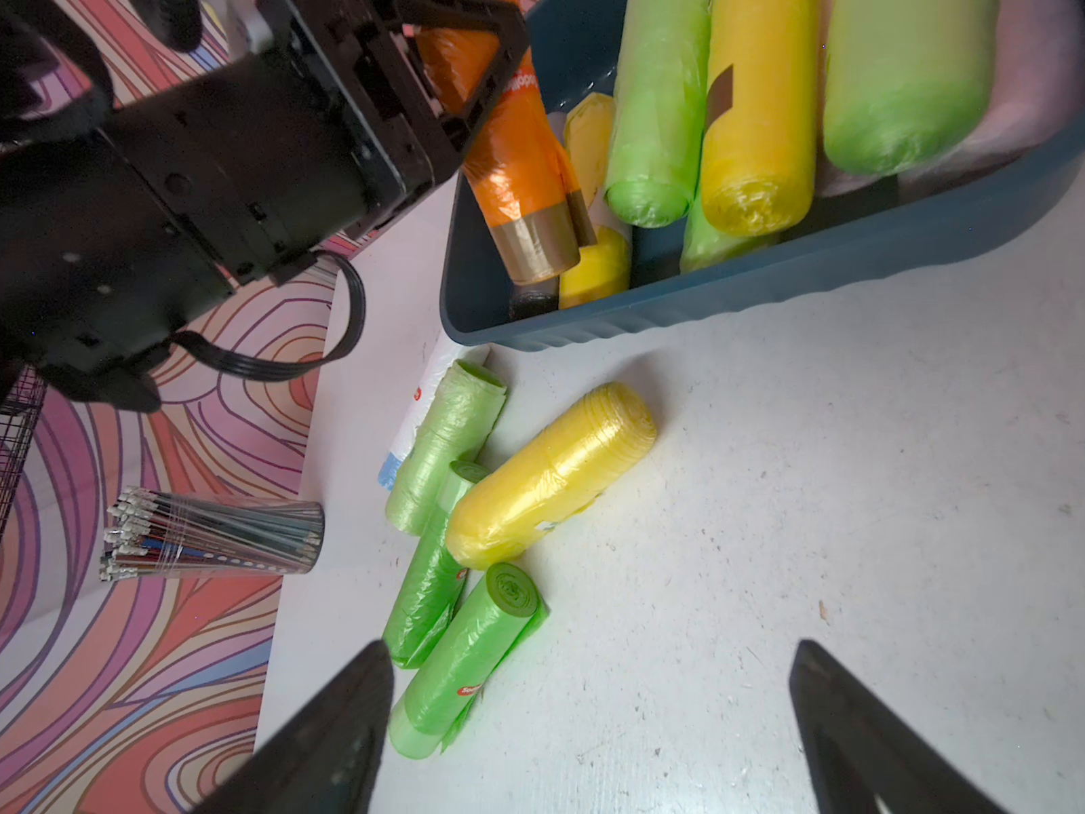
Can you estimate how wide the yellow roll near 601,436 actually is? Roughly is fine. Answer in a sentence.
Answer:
The real width of the yellow roll near 601,436 is roughly 5 centimeters.
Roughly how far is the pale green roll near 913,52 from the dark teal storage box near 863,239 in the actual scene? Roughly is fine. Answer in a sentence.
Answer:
Going straight from the pale green roll near 913,52 to the dark teal storage box near 863,239 covers 5 centimeters.
